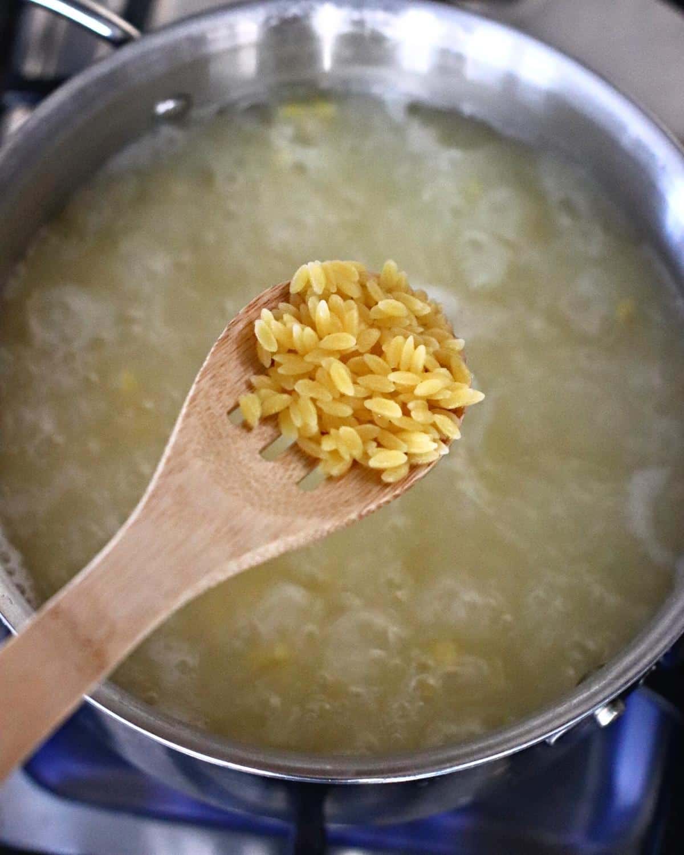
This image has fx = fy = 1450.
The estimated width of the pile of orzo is 58 mm.
